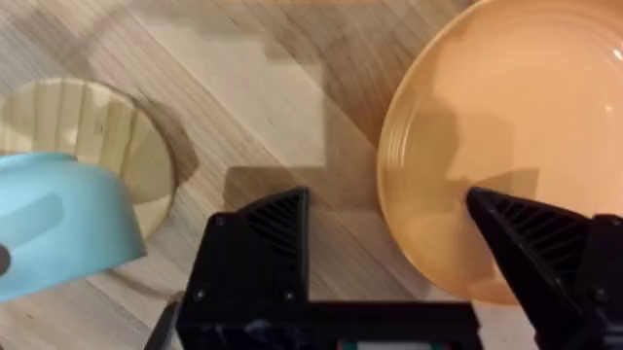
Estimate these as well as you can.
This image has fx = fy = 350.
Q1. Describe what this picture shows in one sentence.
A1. A black gripper reaches over a wooden surface with a round orange dish on the right and a light blue cup-like object beside a round, pale wooden item on the left.

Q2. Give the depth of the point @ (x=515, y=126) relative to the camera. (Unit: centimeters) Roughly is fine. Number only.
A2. 20

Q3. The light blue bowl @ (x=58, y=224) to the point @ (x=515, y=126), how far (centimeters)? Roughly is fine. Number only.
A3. 22

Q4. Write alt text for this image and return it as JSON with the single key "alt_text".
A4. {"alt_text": "Overhead view of a black gripper above a wooden surface, with an orange round dish on one side and a light blue cup-like object on the other."}

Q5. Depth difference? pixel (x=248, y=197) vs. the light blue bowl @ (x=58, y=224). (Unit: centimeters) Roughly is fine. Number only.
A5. 11

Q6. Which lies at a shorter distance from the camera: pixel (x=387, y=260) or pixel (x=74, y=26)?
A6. pixel (x=74, y=26)

